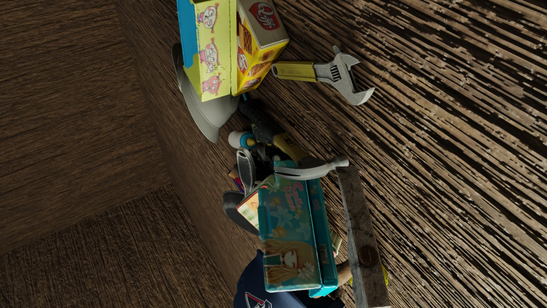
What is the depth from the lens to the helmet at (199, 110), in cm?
96.8
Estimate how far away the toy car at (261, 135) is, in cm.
89.9
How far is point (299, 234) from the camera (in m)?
0.631
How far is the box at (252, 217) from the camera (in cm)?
80.0
